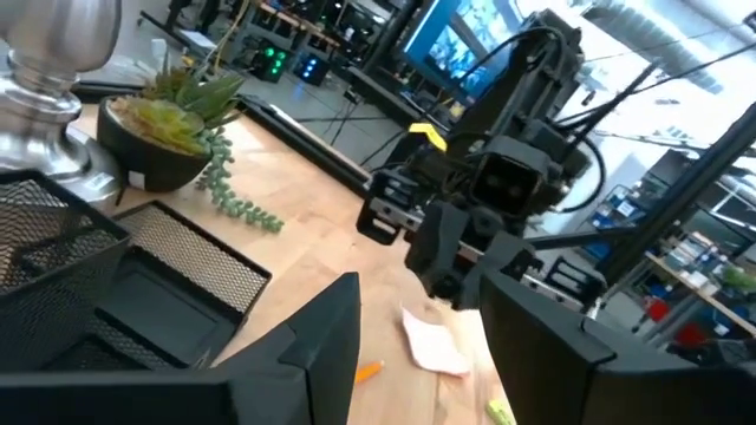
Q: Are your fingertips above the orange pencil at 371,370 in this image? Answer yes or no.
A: yes
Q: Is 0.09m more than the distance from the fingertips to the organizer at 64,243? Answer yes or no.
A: no
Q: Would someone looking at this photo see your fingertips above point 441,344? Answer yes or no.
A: yes
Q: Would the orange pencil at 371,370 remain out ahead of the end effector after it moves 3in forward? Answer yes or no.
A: yes
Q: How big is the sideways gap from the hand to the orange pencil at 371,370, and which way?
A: 19mm to the left
